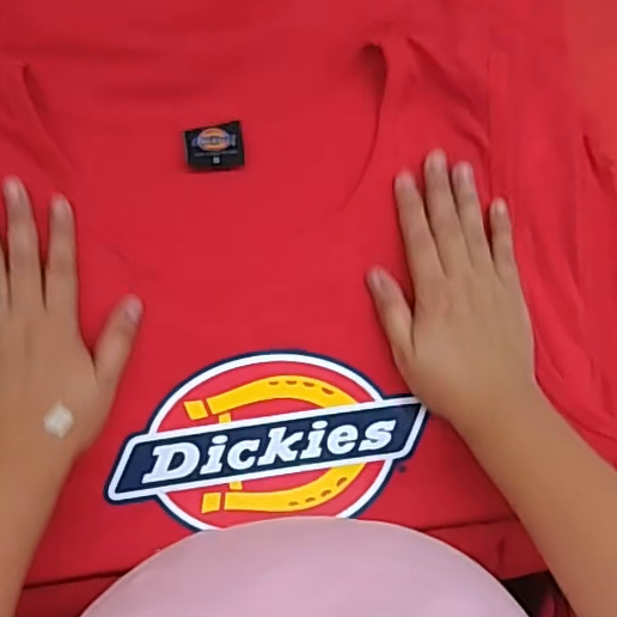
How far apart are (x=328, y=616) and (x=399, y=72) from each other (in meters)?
0.377

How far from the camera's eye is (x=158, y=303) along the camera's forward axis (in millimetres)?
516

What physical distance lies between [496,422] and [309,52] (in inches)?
11.20

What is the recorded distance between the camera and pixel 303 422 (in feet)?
1.711

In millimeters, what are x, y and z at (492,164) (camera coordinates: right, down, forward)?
(130, -99, 543)

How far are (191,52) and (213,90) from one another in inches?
1.13

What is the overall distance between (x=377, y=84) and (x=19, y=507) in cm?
37.0

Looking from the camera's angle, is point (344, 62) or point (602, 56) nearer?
point (344, 62)

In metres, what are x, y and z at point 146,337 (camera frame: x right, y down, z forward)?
(-0.117, 0.023, 0.512)

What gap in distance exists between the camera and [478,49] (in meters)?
0.531

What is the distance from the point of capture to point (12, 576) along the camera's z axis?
15.21 inches

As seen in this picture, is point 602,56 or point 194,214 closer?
point 194,214

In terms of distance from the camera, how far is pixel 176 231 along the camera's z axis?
52.3cm

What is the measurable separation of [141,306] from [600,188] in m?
0.341

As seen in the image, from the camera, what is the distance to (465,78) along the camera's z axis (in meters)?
0.522

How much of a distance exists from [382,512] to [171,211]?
0.265 m

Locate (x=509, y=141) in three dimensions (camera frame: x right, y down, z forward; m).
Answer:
(0.140, -0.113, 0.537)

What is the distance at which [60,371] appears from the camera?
46.8 cm

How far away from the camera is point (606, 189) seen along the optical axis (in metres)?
0.553

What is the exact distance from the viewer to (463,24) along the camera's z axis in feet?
1.757
